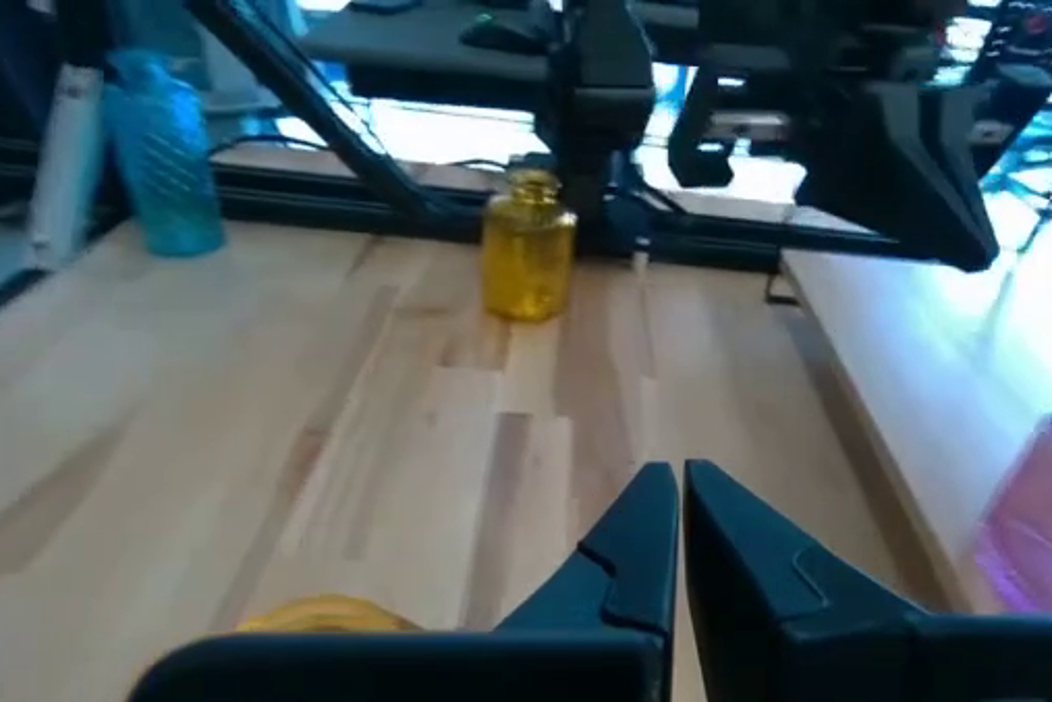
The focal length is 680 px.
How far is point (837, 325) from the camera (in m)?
0.451
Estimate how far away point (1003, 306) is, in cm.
51.0
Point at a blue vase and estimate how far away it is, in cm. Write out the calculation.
Position in the image: (156, 121)
Opposite edges: (142, 50), (183, 256)
Apparent size = √((183 - 142)² + (256 - 50)²) = 210 px
Real size ≈ 13.9 cm
Depth = focal length · real size / apparent size = 680 · 13.9 / 210 = 45.0 cm
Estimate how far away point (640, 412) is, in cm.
41.9
